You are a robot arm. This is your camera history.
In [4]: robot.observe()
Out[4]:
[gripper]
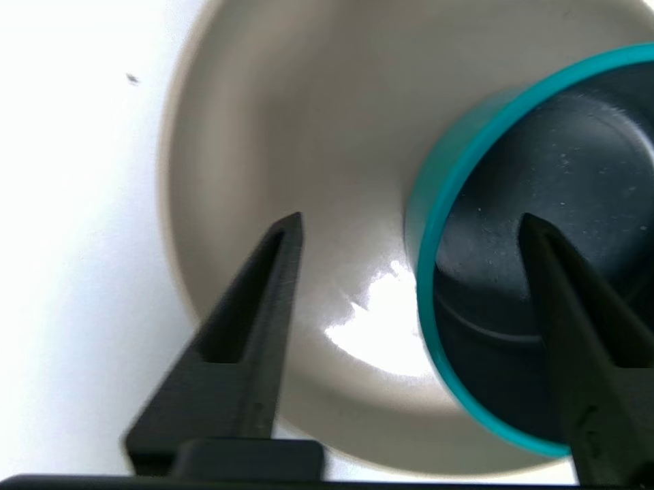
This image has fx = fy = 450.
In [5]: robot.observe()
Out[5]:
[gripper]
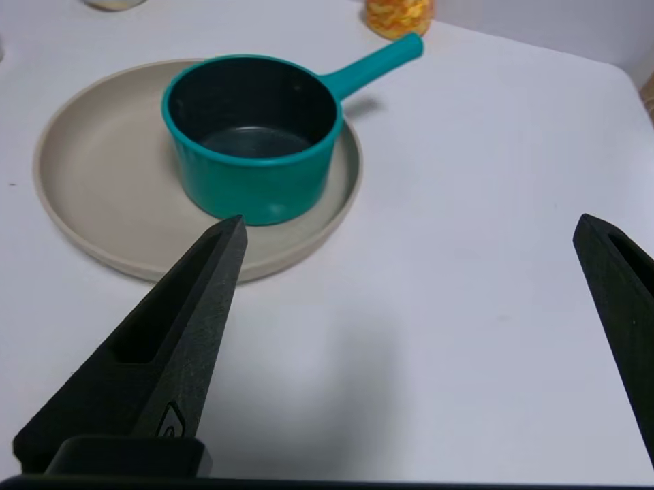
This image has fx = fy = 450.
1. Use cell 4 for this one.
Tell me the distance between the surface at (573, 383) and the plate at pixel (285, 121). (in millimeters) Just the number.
132
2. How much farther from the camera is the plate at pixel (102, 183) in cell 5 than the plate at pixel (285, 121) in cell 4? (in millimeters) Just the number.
143
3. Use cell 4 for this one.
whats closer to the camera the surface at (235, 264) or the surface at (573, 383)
surface at (573, 383)
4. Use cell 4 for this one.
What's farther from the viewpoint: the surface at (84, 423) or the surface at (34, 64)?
surface at (84, 423)
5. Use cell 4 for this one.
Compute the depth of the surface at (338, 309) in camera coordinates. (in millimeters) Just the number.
191
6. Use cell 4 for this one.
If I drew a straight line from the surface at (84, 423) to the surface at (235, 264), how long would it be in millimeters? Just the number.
111
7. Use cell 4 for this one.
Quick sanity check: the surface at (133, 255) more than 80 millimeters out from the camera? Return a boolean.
True
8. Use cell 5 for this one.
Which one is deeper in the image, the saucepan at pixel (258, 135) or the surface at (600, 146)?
surface at (600, 146)
